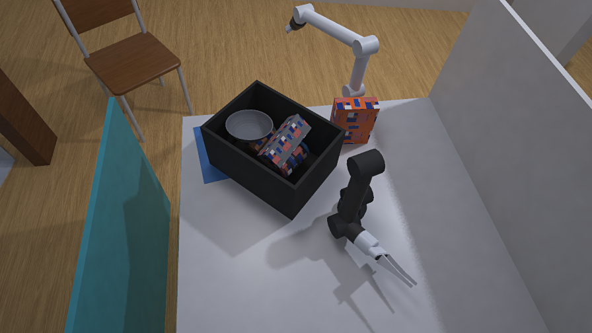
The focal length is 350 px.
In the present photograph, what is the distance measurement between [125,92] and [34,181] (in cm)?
82.2

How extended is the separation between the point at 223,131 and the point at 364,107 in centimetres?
52.9

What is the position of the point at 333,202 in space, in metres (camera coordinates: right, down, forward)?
(0.141, 0.134, 1.287)

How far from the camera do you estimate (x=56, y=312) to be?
5.622 feet

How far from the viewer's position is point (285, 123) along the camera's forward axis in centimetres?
119.7

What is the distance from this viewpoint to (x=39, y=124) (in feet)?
6.913

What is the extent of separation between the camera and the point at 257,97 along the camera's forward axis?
4.473 ft

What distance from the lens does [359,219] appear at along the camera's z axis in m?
1.135

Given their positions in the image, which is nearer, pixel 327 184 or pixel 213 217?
pixel 213 217

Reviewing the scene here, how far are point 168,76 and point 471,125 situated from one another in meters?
2.205

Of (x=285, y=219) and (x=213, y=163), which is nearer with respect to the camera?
(x=285, y=219)

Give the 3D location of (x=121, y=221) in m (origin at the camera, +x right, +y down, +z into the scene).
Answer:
(-0.651, 0.205, 1.287)

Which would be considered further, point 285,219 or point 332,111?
point 332,111

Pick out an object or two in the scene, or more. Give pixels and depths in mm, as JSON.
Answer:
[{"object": "bowl", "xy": [249, 125], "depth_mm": 1278}, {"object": "box", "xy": [284, 141], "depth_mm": 1149}]

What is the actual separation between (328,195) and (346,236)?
21.6 centimetres

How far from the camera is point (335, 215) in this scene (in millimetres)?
1146

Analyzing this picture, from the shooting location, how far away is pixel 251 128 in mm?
1270

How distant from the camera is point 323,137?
1.284m
